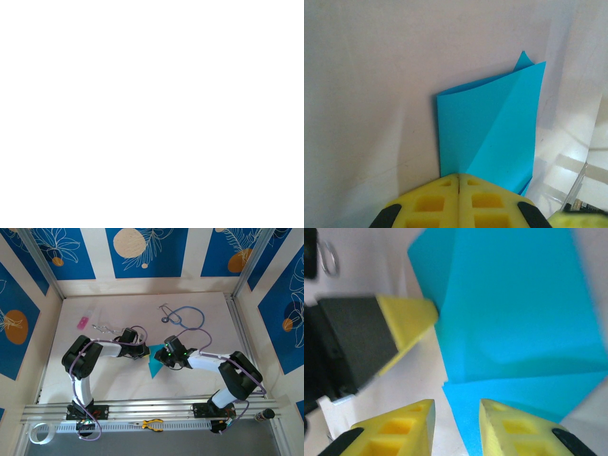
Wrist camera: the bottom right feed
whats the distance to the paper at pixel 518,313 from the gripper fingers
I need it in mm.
58
